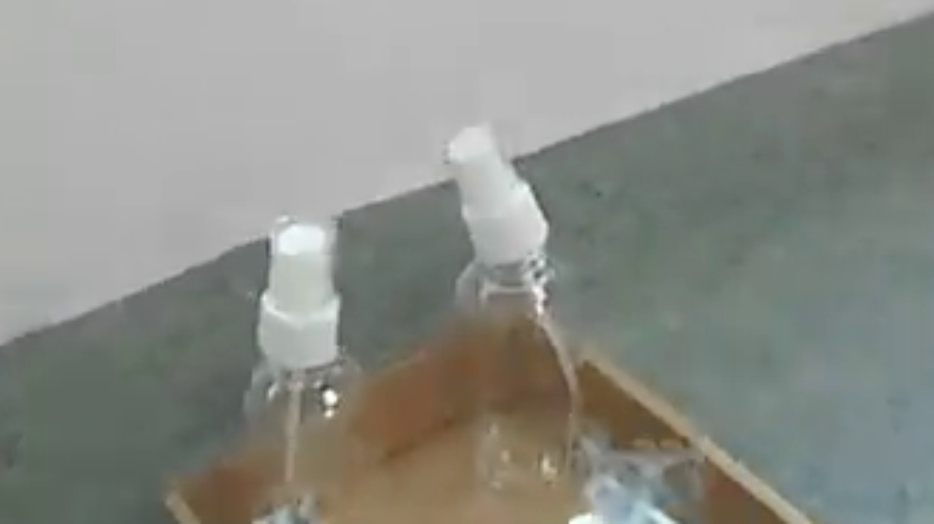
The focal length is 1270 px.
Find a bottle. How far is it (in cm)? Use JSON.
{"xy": [522, 358], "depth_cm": 48.0}
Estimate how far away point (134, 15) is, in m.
0.495
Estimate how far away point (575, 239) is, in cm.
55.7
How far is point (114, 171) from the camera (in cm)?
53.2
